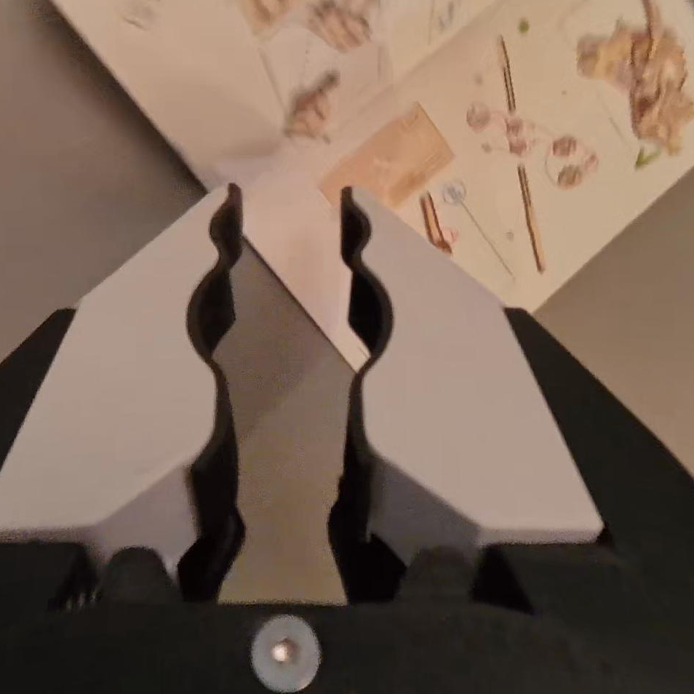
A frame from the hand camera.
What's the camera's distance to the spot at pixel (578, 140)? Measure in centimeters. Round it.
Its depth is about 19 centimeters.

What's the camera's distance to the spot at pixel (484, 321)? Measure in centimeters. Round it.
Its depth is about 9 centimeters.

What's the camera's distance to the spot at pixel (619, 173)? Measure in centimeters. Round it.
Its depth is about 20 centimeters.

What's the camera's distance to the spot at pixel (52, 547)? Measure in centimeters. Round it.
Its depth is about 6 centimeters.

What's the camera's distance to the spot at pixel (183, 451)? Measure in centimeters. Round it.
Its depth is about 7 centimeters.

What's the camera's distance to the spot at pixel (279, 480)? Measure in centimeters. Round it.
Its depth is about 19 centimeters.

